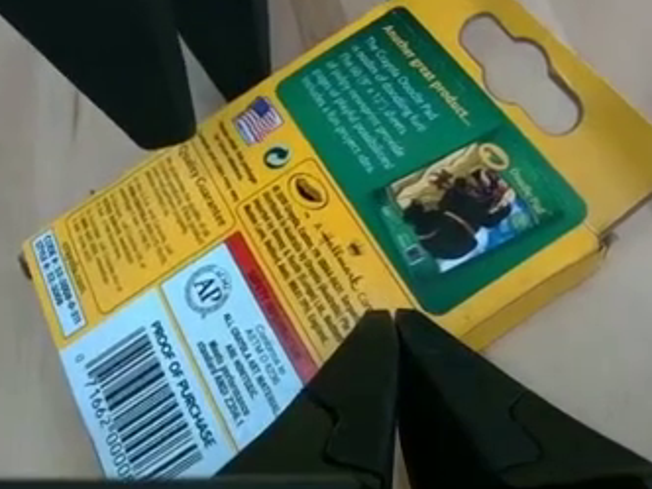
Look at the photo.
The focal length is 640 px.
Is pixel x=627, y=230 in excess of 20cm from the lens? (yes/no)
no
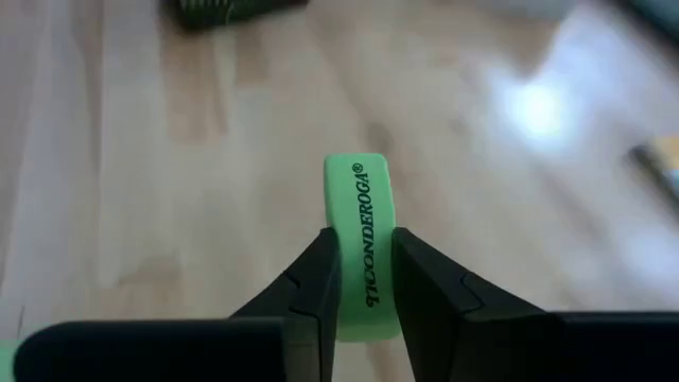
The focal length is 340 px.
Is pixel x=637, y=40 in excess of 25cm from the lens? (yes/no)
yes
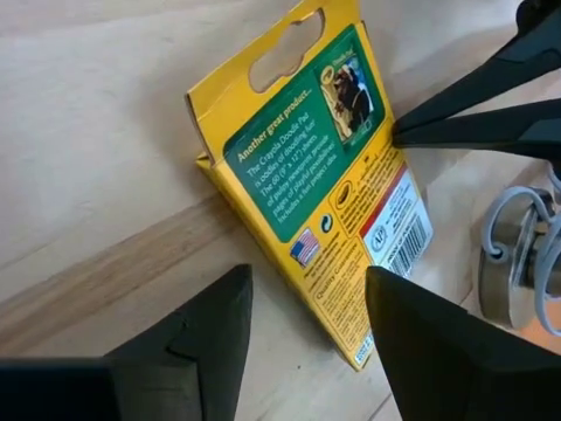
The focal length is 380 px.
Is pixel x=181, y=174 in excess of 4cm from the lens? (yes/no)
yes
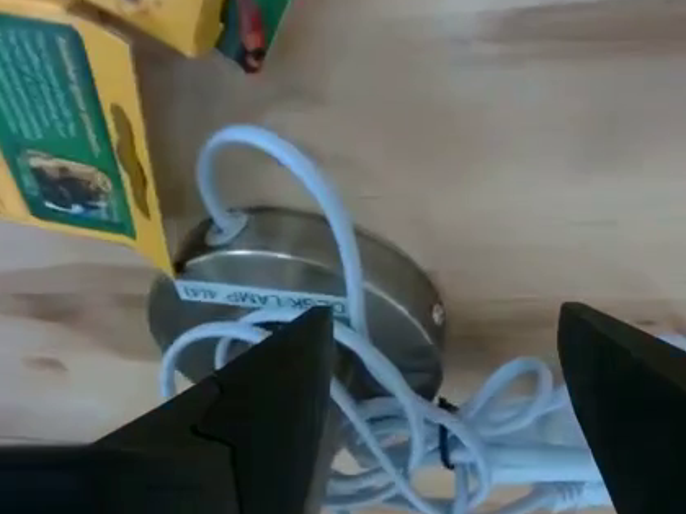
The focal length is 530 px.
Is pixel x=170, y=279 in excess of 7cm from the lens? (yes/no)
yes
